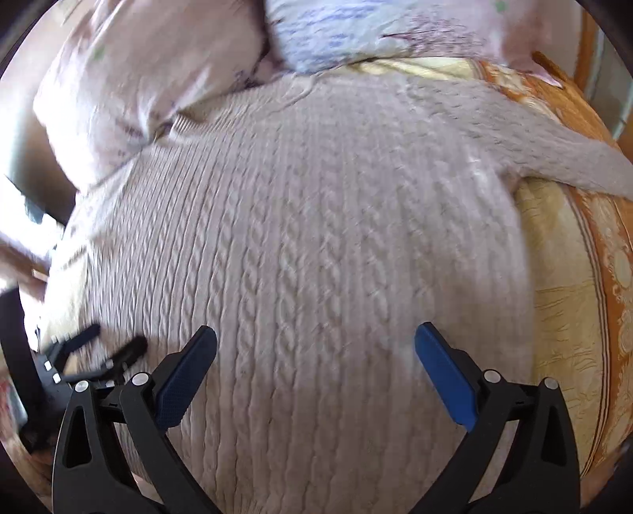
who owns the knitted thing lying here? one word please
unknown
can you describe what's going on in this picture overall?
a beige cable-knit garment is spread out over a bed or similar padded surface with a yellow and orange patterned cover. two pale pillows with soft colored markings sit behind it. black gripper jaws with blue pads reach in from the bottom, and another dark gripper is visible on the left.
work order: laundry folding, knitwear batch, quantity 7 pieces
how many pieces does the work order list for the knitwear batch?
7 pieces
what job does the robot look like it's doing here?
it looks like it's getting ready to fold or straighten a knit garment.
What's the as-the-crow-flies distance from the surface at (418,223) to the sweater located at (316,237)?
~70 mm
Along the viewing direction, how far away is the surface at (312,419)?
~121 mm
